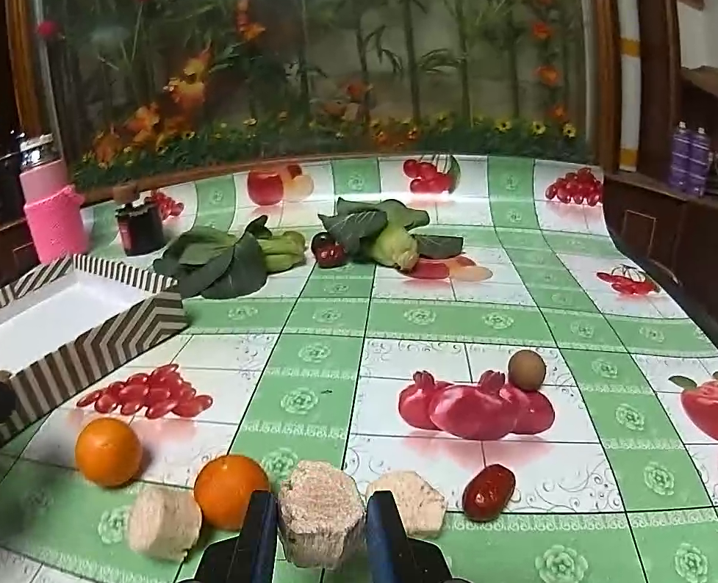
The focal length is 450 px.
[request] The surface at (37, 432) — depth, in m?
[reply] around 0.223 meters
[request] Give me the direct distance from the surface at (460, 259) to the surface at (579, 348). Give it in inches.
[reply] around 6.9 inches
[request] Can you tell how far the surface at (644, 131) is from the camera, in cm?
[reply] around 127.8 centimeters
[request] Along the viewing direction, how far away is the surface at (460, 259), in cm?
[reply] around 44.7 centimeters
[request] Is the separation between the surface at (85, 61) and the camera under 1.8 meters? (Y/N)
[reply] Y
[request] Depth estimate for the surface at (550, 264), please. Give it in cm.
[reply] around 43.9 centimeters
